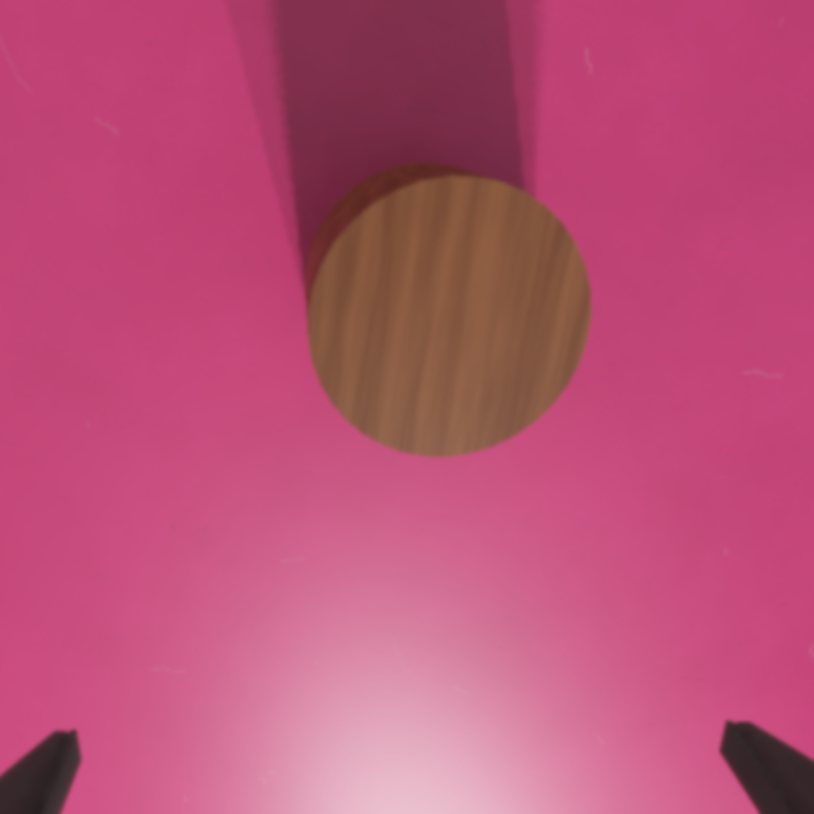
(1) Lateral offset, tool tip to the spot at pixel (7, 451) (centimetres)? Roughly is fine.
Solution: left 10 centimetres
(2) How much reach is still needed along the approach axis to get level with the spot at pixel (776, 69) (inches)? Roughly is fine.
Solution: ~4 inches
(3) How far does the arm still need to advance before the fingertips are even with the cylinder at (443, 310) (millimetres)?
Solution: ~65 millimetres
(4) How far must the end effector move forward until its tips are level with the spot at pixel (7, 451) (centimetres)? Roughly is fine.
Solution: ~11 centimetres
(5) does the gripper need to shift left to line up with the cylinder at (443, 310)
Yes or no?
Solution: no
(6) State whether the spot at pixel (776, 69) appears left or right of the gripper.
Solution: right
